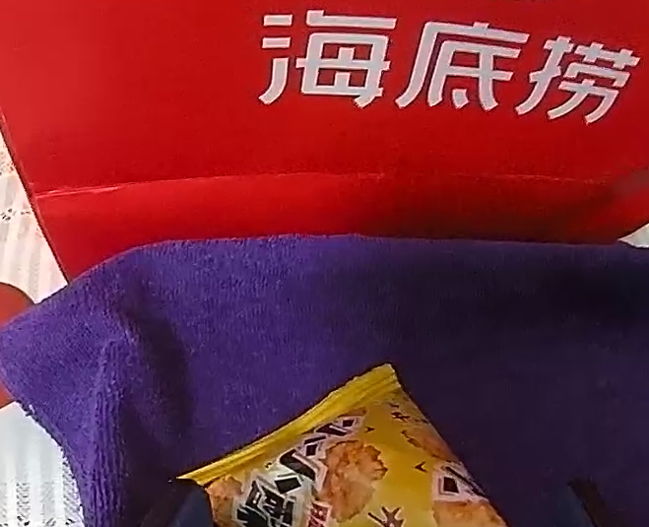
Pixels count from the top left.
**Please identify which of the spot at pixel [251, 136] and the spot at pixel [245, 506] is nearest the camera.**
the spot at pixel [245, 506]

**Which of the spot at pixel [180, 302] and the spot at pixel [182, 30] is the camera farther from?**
the spot at pixel [180, 302]

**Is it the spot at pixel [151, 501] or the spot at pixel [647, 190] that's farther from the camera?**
the spot at pixel [647, 190]

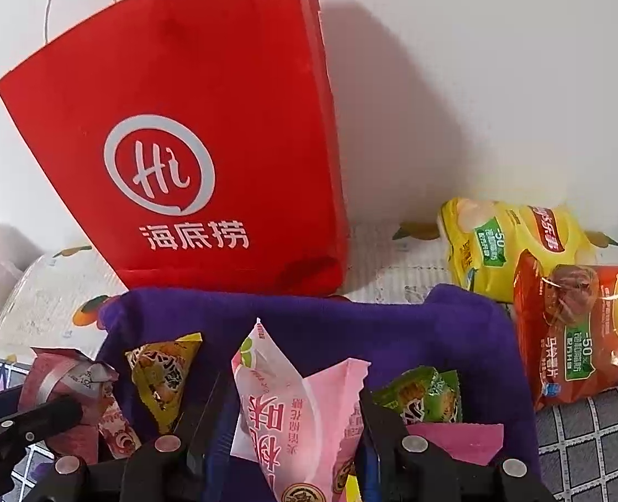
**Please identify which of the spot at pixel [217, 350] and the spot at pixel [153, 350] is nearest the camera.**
the spot at pixel [153, 350]

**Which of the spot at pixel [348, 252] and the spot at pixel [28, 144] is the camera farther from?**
the spot at pixel [348, 252]

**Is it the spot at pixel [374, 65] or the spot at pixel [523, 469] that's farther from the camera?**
the spot at pixel [374, 65]

